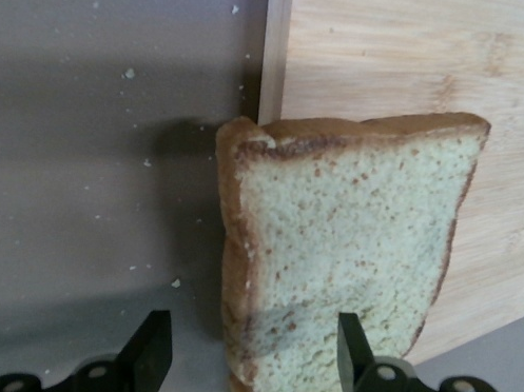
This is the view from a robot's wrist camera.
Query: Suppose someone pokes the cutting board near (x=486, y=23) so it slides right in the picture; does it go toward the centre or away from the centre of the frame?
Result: away from the centre
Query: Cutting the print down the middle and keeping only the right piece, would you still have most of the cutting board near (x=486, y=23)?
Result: yes
